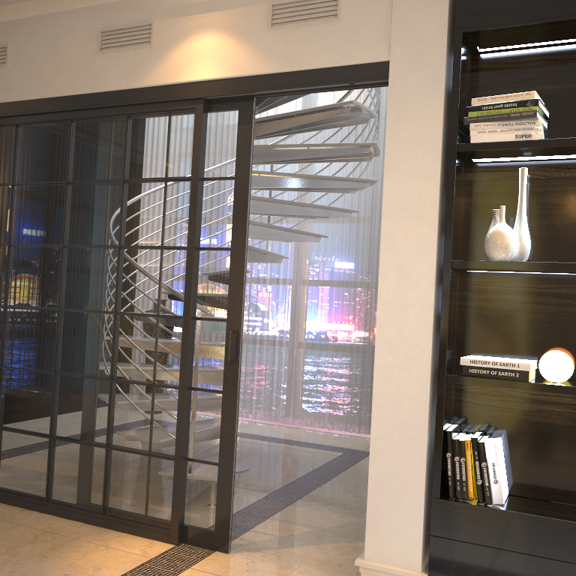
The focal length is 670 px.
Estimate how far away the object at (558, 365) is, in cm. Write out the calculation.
Edges: (538, 365), (574, 365)
Physical span ≈ 14.1 cm
Span in pixels = 574 - 538 = 36 px
Depth = focal length · physical span / span in pixels = 670 · 14.1 / 36 = 262.4 cm
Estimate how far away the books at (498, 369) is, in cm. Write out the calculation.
Edges: (460, 364), (536, 369)
Physical span ≈ 30.9 cm
Span in pixels = √((536 - 460)² + (369 - 364)²) = 76 px
Depth = focal length · physical span / span in pixels = 670 · 30.9 / 76 = 272.4 cm
